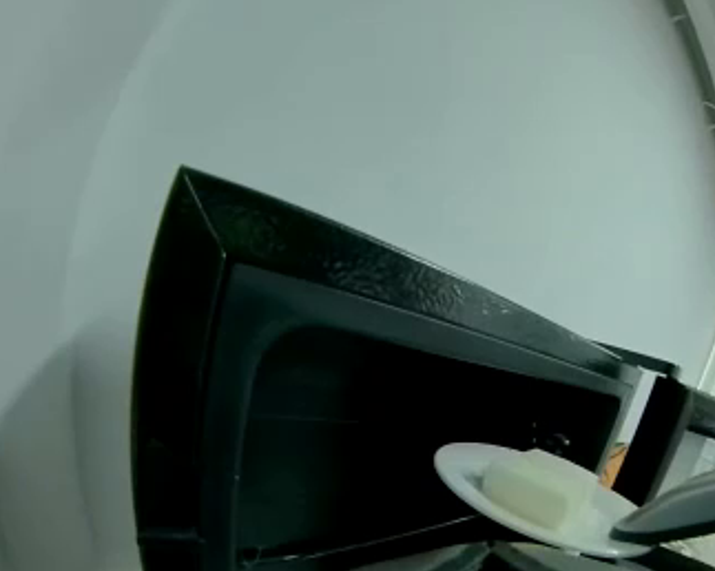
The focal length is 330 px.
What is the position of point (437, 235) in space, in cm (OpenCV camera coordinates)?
(15.5, -10.5, 68.9)

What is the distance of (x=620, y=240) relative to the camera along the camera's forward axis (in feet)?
3.210

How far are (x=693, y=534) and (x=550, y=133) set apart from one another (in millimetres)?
934

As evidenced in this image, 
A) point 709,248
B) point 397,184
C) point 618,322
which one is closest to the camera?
point 397,184

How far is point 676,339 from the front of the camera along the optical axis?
55.90 inches

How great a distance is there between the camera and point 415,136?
64.1 cm

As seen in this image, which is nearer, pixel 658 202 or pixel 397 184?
pixel 397 184

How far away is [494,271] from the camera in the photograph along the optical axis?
2.490 ft

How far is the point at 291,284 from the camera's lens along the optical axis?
4.17 inches

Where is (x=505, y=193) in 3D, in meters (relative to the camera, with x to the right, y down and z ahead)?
(0.324, -0.229, 0.743)

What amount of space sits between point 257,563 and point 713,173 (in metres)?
2.652

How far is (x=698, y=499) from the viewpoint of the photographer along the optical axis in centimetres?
7.6

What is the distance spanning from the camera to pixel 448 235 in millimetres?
698

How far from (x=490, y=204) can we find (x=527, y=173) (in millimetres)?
153

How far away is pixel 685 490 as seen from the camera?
8.3 cm

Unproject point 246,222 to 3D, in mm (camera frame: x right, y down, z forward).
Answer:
(-30, -17, 99)

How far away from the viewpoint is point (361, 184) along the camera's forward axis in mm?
615

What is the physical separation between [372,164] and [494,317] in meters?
0.531

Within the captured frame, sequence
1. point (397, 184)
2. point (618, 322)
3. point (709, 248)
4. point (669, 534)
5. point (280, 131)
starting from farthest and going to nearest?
point (709, 248)
point (618, 322)
point (397, 184)
point (280, 131)
point (669, 534)

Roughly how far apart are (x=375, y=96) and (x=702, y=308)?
2648 millimetres

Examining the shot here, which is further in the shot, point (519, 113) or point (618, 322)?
point (618, 322)

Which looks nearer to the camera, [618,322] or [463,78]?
[463,78]

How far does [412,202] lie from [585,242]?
24.64 inches
